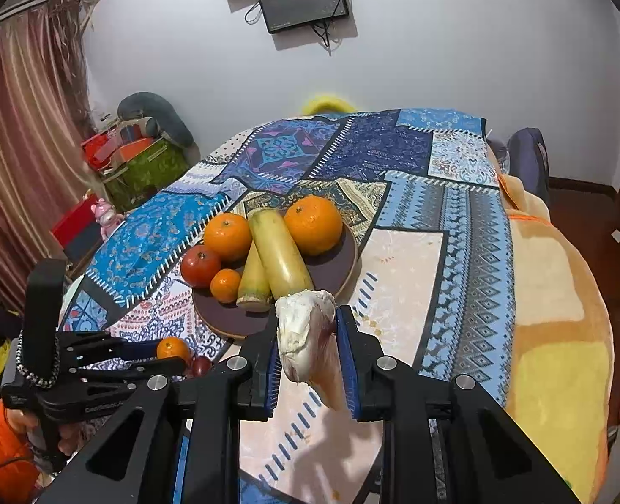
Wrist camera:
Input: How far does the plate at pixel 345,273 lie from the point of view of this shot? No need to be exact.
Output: 246 millimetres
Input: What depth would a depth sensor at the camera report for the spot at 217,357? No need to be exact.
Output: 226 millimetres
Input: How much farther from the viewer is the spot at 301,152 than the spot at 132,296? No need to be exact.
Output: 220 millimetres
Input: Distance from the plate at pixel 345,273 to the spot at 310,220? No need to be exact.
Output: 65 millimetres
